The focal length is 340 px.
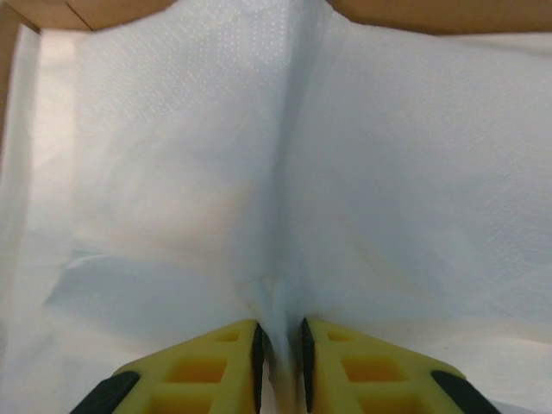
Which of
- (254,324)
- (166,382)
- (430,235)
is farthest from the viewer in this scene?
(430,235)

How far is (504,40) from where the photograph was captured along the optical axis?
0.360 ft

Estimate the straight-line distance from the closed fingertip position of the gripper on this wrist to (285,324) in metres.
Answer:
0.008

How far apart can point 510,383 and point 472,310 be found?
0.023 metres

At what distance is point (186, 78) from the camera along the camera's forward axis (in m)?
0.113

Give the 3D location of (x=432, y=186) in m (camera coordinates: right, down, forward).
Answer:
(0.050, -0.008, 0.108)

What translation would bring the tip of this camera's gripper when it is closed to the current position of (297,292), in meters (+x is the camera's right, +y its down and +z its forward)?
(0.005, -0.009, 0.011)

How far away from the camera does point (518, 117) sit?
107 mm

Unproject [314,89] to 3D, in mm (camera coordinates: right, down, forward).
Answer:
(12, -40, 111)

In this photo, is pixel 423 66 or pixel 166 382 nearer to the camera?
pixel 166 382

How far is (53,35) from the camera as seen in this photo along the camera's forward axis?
124 millimetres

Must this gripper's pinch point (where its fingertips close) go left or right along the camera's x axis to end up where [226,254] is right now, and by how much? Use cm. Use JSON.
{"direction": "left", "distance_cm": 1.8}

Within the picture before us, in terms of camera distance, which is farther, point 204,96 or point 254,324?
point 204,96

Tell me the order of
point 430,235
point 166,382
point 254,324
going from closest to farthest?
point 166,382
point 254,324
point 430,235

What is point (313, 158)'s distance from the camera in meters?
0.111

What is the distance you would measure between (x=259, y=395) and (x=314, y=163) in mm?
70

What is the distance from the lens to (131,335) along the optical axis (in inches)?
4.35

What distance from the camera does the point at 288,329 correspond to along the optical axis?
101 millimetres

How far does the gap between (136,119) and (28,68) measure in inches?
1.92

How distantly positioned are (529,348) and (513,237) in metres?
0.033

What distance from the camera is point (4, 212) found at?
12.1 cm

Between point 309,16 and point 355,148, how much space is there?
4.6 cm

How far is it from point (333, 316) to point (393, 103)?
0.072 meters

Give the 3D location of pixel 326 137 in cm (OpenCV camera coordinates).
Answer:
(1.6, -2.4, 11.3)

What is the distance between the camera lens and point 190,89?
113 millimetres

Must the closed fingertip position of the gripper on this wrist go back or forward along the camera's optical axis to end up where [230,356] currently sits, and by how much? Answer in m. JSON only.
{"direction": "back", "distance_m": 0.024}

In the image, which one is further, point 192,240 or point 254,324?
point 192,240
